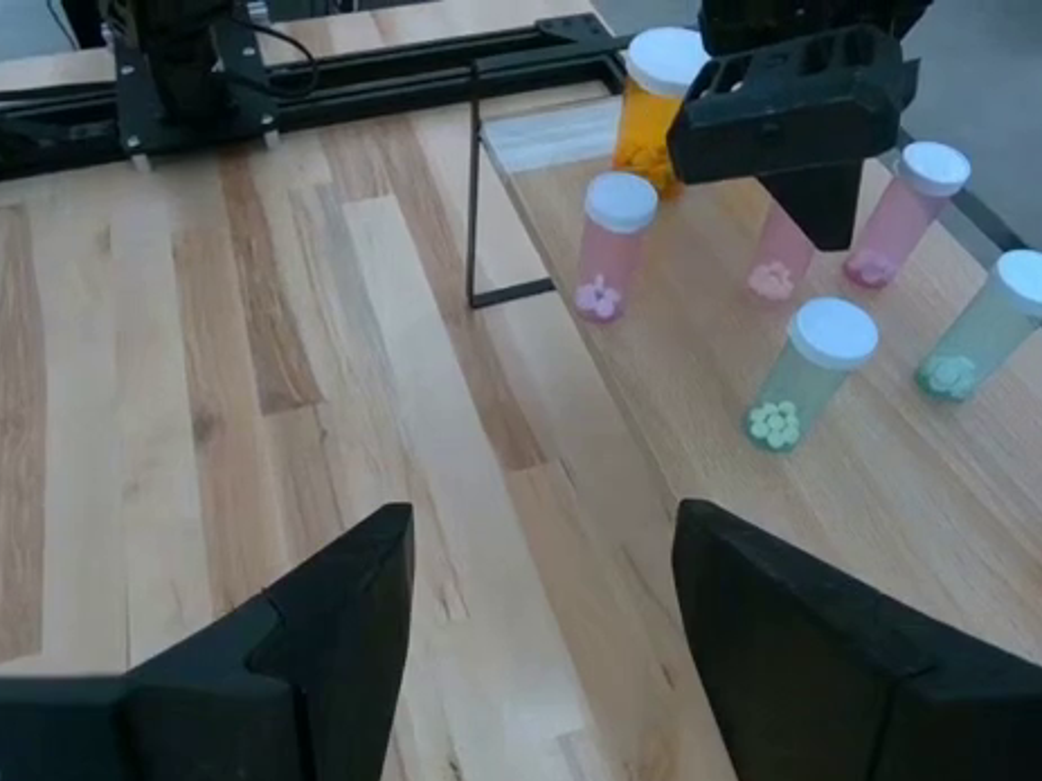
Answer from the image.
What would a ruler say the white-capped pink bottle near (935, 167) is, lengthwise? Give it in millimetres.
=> approx. 64 mm
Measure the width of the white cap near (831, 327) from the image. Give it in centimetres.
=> approx. 2.7 cm
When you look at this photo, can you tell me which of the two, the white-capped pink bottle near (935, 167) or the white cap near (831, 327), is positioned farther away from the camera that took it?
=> the white-capped pink bottle
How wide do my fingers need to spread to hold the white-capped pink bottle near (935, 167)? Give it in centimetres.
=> approx. 2.3 cm
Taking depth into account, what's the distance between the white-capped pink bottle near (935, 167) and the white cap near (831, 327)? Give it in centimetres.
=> approx. 10.9 cm
